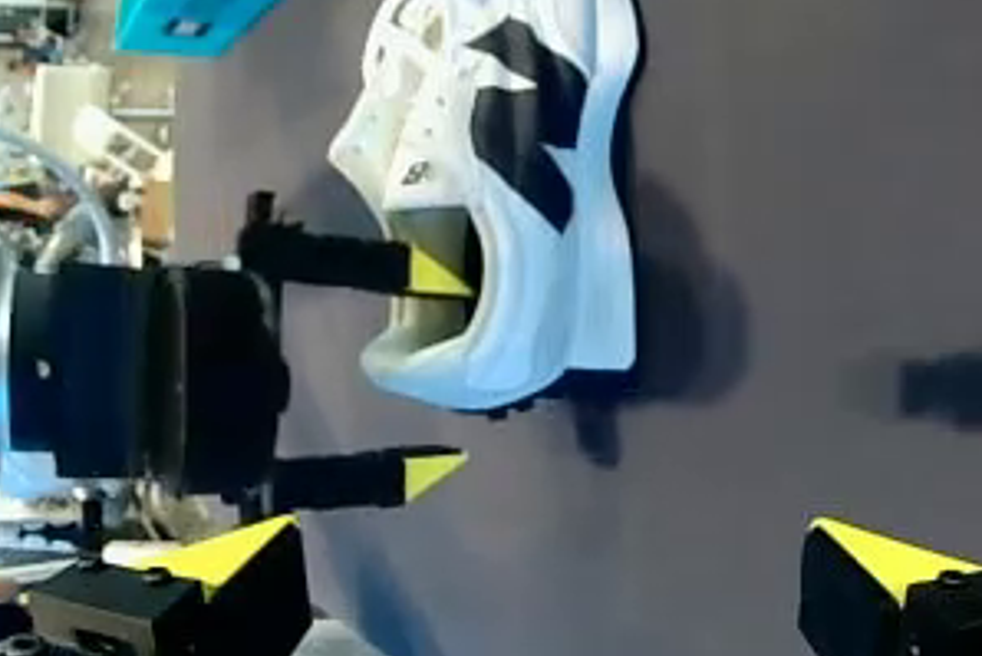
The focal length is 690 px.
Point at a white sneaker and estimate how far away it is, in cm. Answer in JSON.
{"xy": [499, 60], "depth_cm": 29.6}
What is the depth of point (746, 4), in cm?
28.7
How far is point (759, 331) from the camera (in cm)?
29.4
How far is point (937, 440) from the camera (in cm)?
23.7
